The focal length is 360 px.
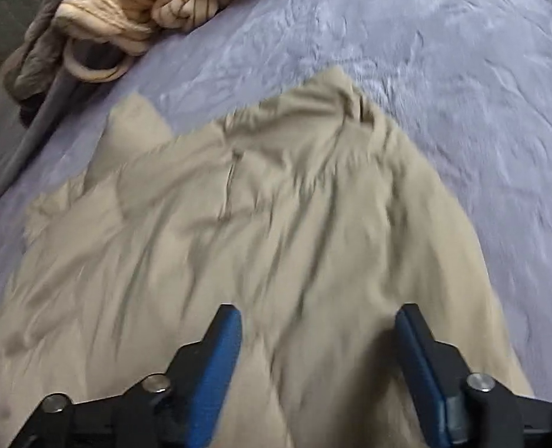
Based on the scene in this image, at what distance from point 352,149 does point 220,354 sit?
118 mm

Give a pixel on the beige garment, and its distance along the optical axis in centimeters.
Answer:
(255,245), 16.5 centimeters

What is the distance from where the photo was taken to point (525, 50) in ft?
0.54

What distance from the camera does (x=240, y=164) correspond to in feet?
0.65

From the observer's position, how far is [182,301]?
16.2cm

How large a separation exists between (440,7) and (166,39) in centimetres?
37.0

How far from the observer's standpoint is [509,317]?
132 mm

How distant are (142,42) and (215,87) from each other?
225 millimetres

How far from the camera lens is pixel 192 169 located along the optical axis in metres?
0.22

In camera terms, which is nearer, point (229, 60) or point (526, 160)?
point (526, 160)

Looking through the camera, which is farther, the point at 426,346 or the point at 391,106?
the point at 391,106

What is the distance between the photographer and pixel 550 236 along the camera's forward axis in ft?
0.43

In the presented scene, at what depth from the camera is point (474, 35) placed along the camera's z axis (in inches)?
7.33

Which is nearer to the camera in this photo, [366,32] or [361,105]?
[361,105]

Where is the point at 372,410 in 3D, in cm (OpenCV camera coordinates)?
(3.4, 6.9, 11.8)

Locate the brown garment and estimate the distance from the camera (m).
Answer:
(37, 56), 0.401 m

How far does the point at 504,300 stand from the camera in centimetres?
13.6

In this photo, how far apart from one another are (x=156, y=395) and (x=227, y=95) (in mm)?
259

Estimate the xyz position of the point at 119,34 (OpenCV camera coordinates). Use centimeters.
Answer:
(-20.3, -23.4, 38.1)
